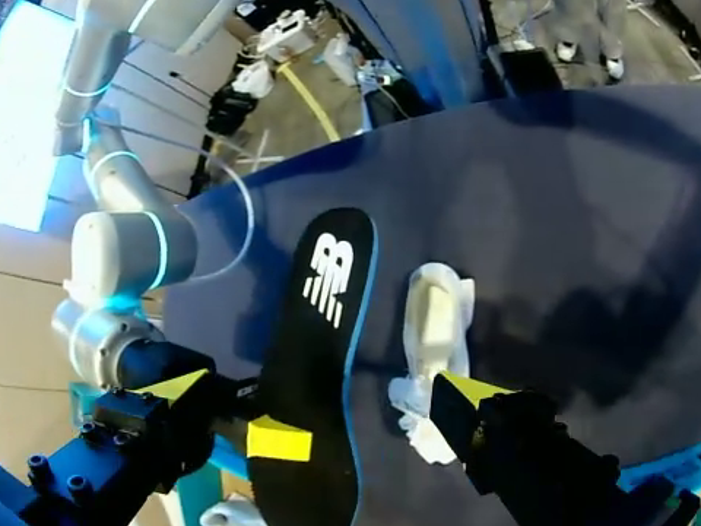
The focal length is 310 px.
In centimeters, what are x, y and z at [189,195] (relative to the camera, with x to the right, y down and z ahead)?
(-123.3, -52.4, 210.6)

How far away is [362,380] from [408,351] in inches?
6.43

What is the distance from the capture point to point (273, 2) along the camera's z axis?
1.703 metres

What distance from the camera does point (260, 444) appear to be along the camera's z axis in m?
0.163

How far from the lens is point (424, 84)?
0.814m

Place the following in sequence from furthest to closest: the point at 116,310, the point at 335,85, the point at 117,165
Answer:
the point at 335,85 > the point at 117,165 > the point at 116,310

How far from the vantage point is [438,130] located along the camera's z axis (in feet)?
1.681

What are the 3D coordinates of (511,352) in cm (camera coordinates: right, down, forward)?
(23.8, 13.0, 39.5)

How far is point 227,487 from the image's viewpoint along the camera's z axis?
586 mm

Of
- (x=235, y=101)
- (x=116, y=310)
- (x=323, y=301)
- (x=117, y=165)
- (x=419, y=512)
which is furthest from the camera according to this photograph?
(x=235, y=101)

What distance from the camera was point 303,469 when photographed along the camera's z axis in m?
0.167

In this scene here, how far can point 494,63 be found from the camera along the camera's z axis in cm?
88.9

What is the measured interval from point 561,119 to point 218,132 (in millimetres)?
2362

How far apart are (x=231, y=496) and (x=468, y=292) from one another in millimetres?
702

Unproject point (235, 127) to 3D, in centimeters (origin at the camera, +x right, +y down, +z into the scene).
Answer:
(-88.7, -106.8, 214.9)

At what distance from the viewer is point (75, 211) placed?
1.311 meters

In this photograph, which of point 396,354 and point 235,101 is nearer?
point 396,354

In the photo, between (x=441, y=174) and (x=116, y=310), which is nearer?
(x=116, y=310)

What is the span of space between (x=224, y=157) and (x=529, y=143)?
2.249 m

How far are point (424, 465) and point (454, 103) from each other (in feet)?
3.139

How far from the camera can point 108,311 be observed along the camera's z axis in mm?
250

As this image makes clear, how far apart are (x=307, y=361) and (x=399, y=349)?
12.84 inches
